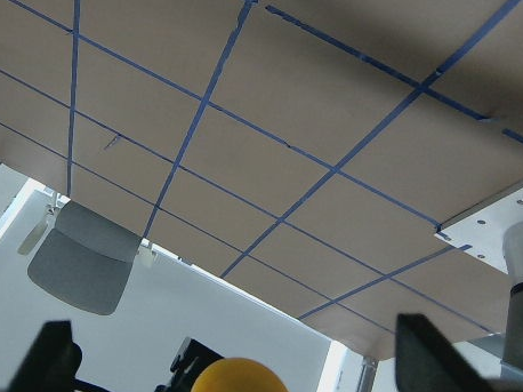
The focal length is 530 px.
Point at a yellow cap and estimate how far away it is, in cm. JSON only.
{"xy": [233, 383], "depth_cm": 23.4}
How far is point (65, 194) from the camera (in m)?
1.473
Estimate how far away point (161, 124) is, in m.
0.978
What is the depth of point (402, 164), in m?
0.782
